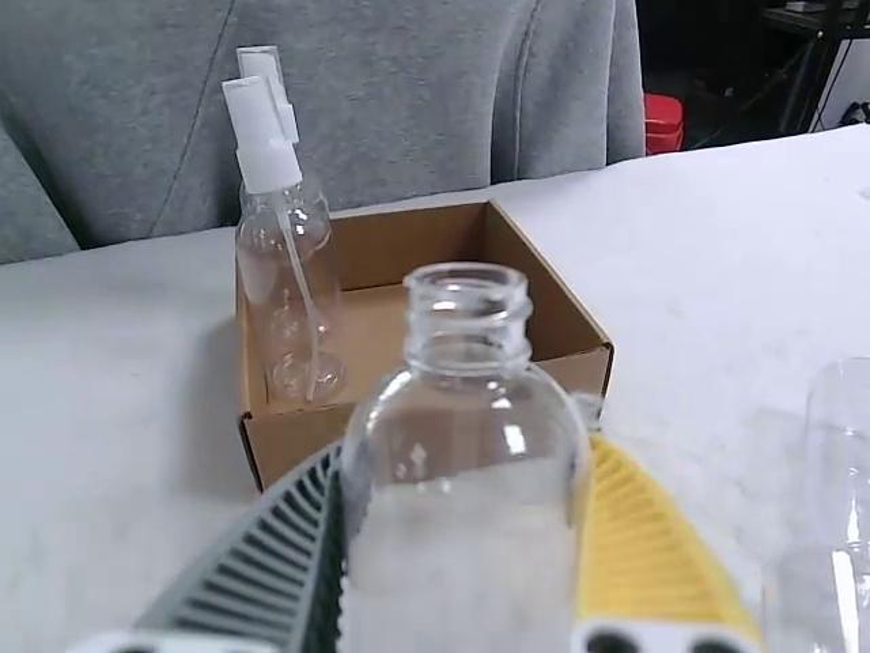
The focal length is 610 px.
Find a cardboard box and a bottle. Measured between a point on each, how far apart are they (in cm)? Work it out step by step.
Cardboard box: pixel (382, 245), depth ≈ 38.6 cm
Bottle: pixel (291, 289), depth ≈ 28.9 cm
Gap in the image plane ≈ 4.8 cm
Depth gap = 38.6 - 28.9 = 9.7 cm
Straight-line distance = √(gap in the image plane² + depth gap²) = √(4.8² + 9.7²) = 10.8 cm
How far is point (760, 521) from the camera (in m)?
0.26
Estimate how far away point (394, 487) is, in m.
0.10
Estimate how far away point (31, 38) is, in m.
0.36
